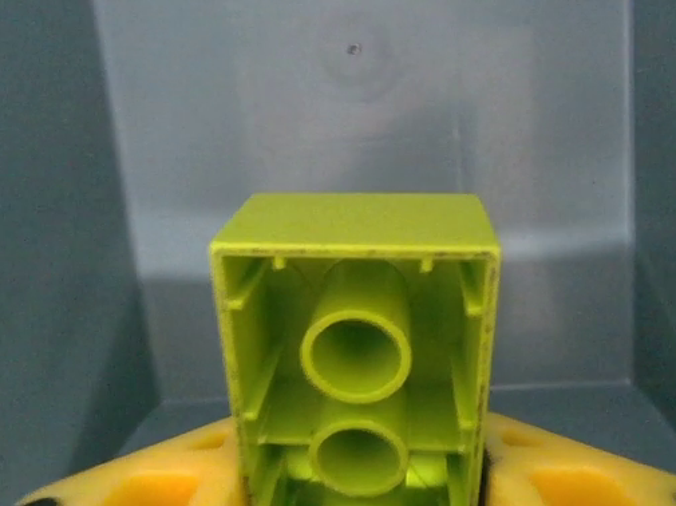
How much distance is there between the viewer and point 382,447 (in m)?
0.078

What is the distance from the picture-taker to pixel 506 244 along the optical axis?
131 mm

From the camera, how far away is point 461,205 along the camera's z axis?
74 millimetres

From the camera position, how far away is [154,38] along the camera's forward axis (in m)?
0.132

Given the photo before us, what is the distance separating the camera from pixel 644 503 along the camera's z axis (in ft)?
0.196

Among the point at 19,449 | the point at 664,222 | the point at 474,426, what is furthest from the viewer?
the point at 664,222

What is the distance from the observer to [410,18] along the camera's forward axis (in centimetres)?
12.3

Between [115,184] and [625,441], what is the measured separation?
13.5 cm

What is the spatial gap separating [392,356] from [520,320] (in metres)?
0.076

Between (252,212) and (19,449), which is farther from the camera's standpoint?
(19,449)

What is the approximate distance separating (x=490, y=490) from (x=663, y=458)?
0.218 ft

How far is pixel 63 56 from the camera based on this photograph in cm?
11.4

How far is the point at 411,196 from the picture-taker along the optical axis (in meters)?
0.079

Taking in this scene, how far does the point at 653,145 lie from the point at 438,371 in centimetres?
7.9

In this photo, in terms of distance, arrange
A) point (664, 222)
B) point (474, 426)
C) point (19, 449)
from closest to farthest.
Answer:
point (474, 426) < point (19, 449) < point (664, 222)

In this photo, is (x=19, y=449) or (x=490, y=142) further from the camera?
(x=490, y=142)

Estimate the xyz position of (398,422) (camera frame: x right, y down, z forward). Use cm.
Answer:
(0.8, 2.3, 7.3)

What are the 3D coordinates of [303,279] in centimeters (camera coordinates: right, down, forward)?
(-0.5, 0.4, 7.7)

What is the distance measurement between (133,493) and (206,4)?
10.9 centimetres

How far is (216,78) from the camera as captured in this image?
0.132 m

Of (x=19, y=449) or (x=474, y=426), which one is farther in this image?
(x=19, y=449)

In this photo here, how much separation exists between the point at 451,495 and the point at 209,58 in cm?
11.1

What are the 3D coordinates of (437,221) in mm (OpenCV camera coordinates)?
(13, -4, 69)
